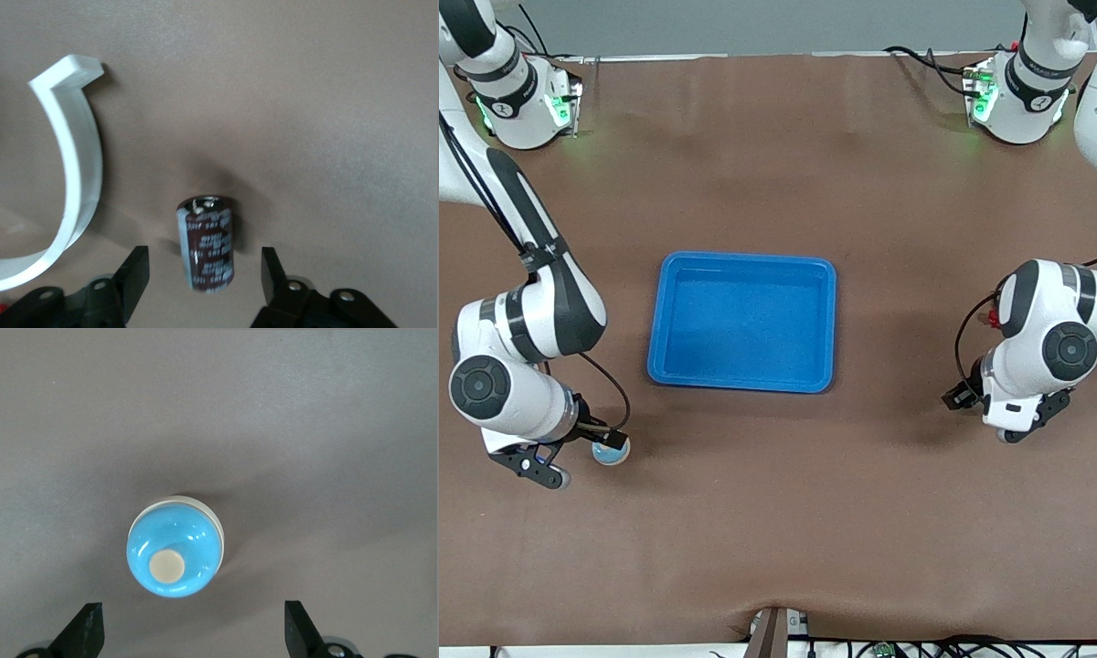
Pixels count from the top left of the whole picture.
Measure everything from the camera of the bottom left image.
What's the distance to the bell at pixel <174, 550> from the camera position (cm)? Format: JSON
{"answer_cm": 17.1}
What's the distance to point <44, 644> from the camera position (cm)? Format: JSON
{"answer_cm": 22.9}
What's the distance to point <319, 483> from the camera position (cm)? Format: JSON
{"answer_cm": 20.2}
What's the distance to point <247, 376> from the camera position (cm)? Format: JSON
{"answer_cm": 19.0}
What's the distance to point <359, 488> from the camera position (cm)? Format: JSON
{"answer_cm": 20.2}
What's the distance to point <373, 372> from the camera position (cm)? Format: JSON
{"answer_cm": 18.8}
